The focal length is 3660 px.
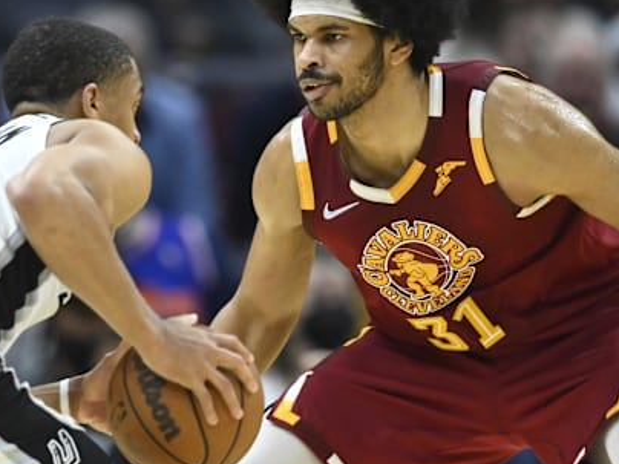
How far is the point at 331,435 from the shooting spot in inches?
415

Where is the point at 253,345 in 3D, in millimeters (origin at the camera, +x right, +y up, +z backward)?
(-165, -335, -10814)

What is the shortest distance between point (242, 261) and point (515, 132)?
30.0ft

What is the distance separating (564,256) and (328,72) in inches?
40.1

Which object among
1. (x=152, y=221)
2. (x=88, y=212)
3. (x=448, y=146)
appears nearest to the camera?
(x=88, y=212)

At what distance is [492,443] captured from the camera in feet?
35.2

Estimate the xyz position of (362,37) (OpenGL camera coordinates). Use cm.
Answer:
(15, 54, -1018)

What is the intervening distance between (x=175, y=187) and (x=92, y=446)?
28.7 ft

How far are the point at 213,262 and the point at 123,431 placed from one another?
8.86 meters

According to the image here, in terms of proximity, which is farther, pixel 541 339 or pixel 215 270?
pixel 215 270

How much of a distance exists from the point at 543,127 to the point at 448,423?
1.09 meters

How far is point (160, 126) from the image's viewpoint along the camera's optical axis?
58.5 feet

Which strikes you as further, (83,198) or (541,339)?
(541,339)

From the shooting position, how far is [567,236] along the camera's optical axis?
10.5 meters

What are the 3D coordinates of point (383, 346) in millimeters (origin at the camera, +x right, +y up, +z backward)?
(221, -342, -10884)

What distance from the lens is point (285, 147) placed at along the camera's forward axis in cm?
1063

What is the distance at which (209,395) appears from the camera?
9.05 meters

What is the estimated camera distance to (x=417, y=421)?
417 inches

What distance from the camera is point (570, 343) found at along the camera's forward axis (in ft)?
34.3

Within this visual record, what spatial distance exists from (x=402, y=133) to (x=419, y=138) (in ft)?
0.16

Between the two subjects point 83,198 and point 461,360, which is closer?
point 83,198

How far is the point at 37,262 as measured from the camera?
30.4ft

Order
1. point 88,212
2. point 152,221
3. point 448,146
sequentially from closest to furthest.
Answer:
point 88,212
point 448,146
point 152,221
